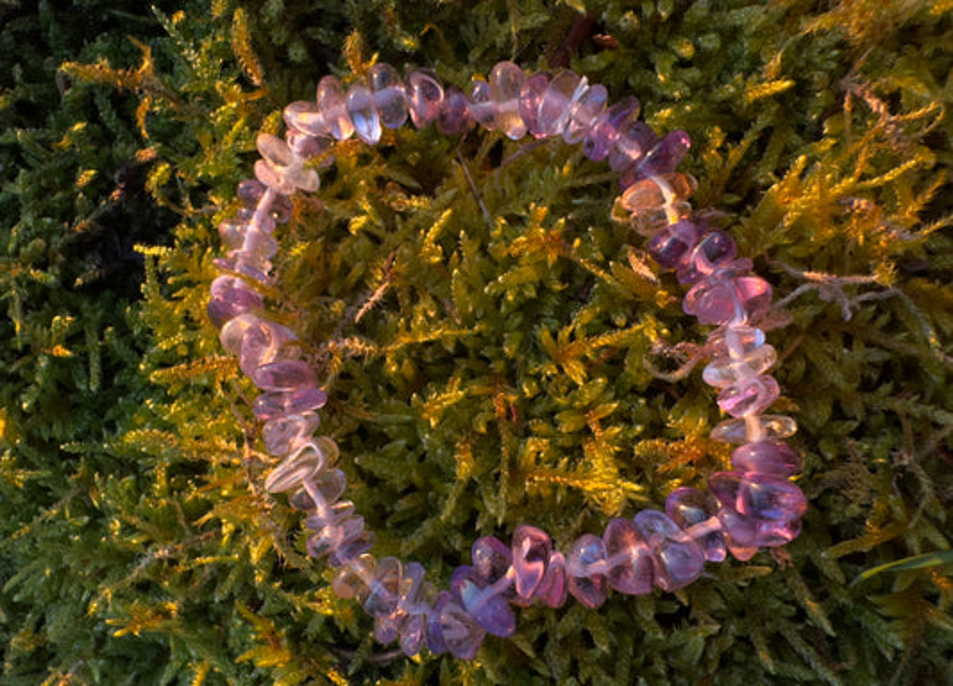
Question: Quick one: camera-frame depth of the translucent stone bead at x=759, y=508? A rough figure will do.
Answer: Approx. 14 centimeters.

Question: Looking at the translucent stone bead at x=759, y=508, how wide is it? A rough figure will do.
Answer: Approx. 1 centimeter.

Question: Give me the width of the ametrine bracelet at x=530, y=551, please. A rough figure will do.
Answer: Approx. 7 centimeters.

